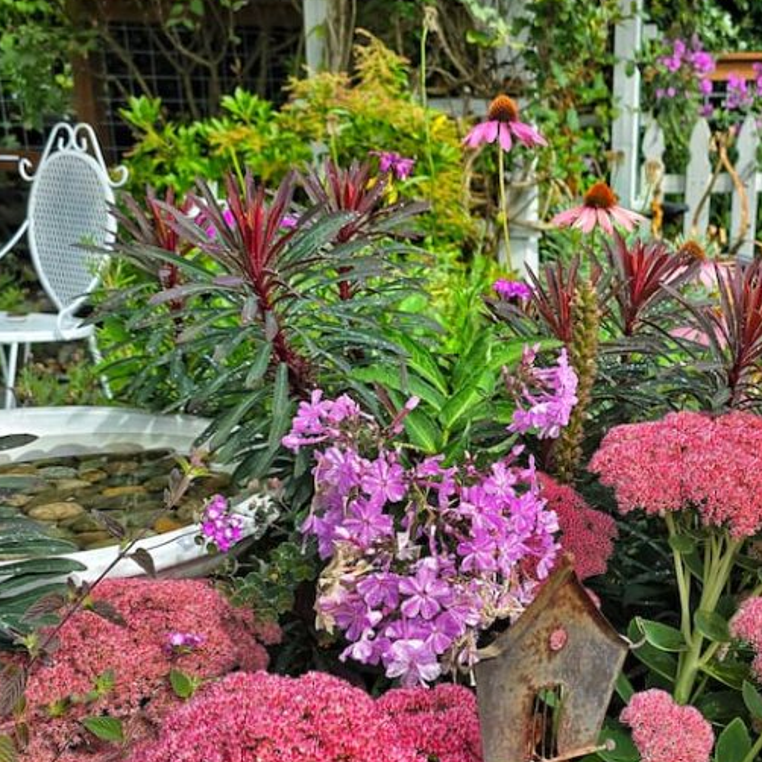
- Grasp planning: width of the purple phlox flower cluster at [419, 547]? [m] Use a full sentence.
- Side to side, the width of the purple phlox flower cluster at [419, 547] is about 0.172m.
- From where this photo was taken, how far away is the rusty metal birdhouse at [548, 697]? [m] Use a full sentence.
- The rusty metal birdhouse at [548, 697] is at a depth of 0.749m.
- Tell me the actual length of the chair backrest at [70, 214]. [m] Tell me briefly.
- At its longest, the chair backrest at [70, 214] measures roughly 0.385m.
- Given the chair backrest at [70, 214] and the sedum flower head at [756, 483], return the one closer to the camera. Use a full sentence.
- Of the sedum flower head at [756, 483] and the chair backrest at [70, 214], the one nearer the lens is the sedum flower head.
